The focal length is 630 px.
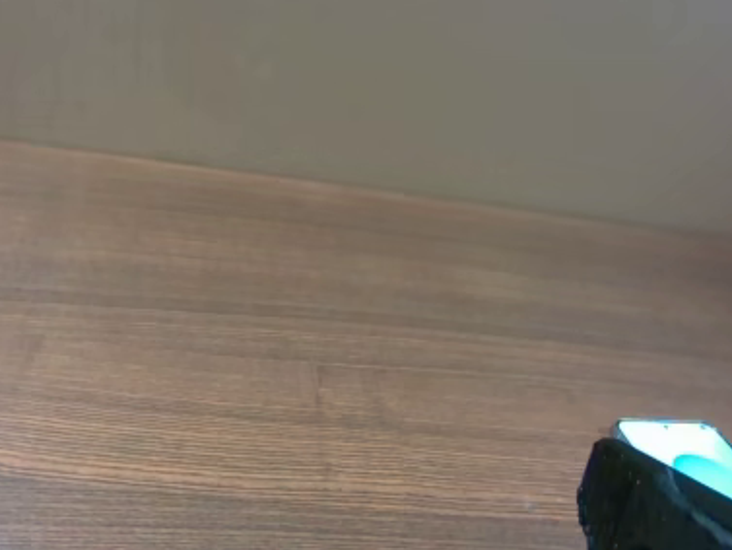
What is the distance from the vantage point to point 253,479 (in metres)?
0.307

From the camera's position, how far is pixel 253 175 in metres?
0.606

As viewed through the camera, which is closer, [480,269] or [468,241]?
[480,269]

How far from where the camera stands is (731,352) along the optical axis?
0.524 m

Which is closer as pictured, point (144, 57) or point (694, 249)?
point (144, 57)

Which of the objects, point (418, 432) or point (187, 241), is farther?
point (187, 241)

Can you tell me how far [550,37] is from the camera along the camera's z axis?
595mm

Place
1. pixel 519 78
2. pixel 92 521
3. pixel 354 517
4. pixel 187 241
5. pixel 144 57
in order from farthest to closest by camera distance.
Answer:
1. pixel 519 78
2. pixel 144 57
3. pixel 187 241
4. pixel 354 517
5. pixel 92 521

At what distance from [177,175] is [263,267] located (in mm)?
163

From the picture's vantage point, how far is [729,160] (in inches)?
27.54

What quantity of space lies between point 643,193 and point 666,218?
0.047 meters

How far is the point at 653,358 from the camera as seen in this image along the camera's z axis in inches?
19.32

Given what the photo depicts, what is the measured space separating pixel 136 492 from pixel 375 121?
1.402 feet

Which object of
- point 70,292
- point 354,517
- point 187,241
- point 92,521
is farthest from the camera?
point 187,241

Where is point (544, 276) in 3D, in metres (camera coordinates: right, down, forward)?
(0.150, 0.001, 0.565)

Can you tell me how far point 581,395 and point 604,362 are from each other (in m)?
0.050

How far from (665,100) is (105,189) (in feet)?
1.766

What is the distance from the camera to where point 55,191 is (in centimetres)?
49.6

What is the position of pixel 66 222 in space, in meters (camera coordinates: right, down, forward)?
(-0.231, -0.040, 0.460)

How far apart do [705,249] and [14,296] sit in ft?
2.165

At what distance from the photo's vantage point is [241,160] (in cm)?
60.9

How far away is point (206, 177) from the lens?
1.913ft

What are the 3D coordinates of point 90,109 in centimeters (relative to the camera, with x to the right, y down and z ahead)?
(-25.8, -15.4, 55.5)
